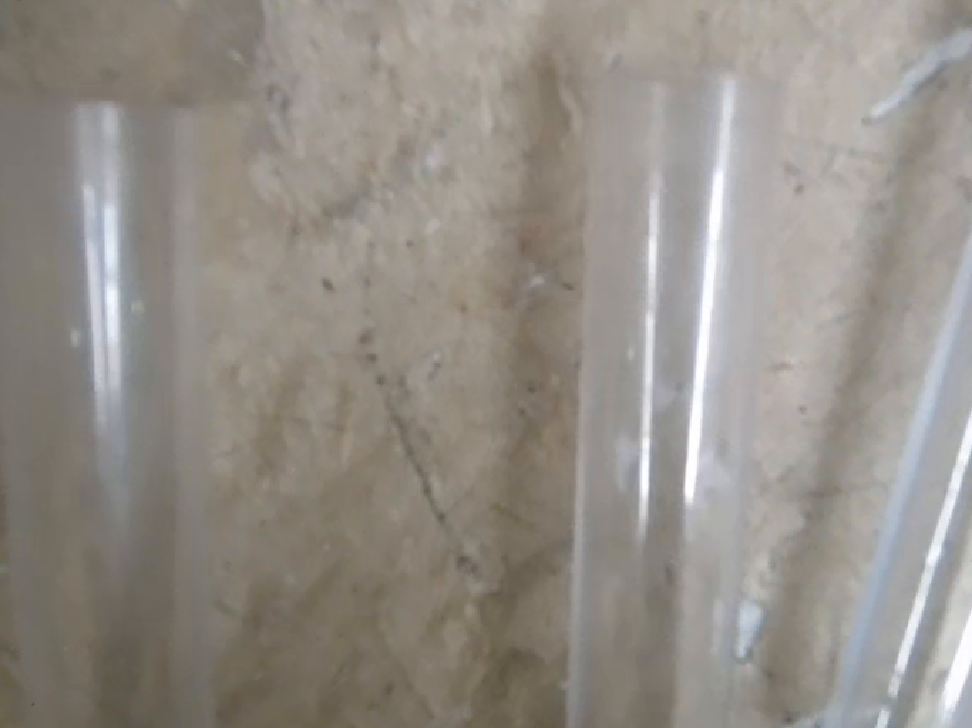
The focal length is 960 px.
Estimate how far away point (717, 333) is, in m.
0.085
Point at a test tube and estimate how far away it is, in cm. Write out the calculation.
Pixel: (668, 663)
Edges: (569, 651), (734, 659)
Span in pixels = √((734 − 569)² + (659 − 651)²) = 165 px
Actual span ≈ 1.6 cm
Distance = focal length × actual span ÷ span in pixels = 960 × 1.6 ÷ 165 = 9.3 cm
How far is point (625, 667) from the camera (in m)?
0.091
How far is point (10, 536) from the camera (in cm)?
8.9
